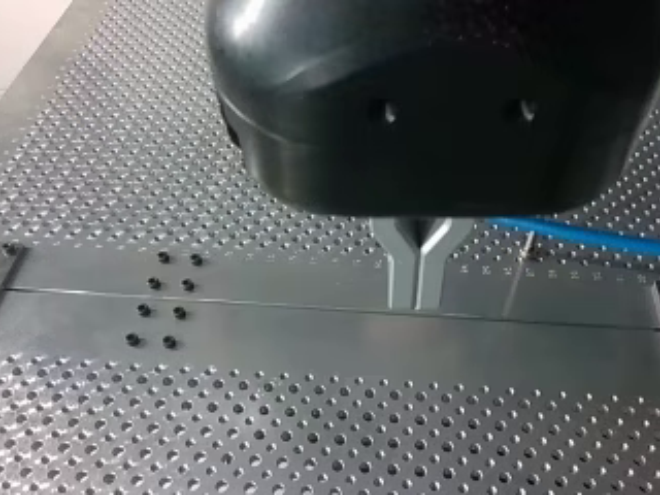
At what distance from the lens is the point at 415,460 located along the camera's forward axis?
17.71 inches

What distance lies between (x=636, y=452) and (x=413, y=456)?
0.543 feet

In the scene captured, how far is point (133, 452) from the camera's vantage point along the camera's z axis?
1.517 feet

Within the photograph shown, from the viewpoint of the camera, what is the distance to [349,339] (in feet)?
1.715

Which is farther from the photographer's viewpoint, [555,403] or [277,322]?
[277,322]

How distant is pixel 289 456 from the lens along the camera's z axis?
45.6 cm

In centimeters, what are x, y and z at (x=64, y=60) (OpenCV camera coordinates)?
(-32.8, -23.1, 81.0)

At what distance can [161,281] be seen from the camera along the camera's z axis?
56.9cm

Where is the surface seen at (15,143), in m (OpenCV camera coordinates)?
(-0.337, -0.112, 0.703)

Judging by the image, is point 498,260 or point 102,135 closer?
point 498,260

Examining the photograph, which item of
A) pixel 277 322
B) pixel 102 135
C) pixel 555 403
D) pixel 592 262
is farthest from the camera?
pixel 102 135

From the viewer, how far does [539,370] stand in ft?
1.630

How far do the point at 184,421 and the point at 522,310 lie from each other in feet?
0.965

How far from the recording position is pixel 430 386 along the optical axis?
1.609ft

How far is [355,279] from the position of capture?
56.6 centimetres

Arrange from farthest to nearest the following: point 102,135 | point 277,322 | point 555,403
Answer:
1. point 102,135
2. point 277,322
3. point 555,403

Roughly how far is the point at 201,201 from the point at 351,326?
21.5 centimetres

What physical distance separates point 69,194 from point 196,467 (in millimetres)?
331

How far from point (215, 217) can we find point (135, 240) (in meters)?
0.077

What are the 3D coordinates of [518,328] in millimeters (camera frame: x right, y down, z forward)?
(161, 69, 524)

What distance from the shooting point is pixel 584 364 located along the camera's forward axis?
499mm

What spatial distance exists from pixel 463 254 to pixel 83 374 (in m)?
0.341
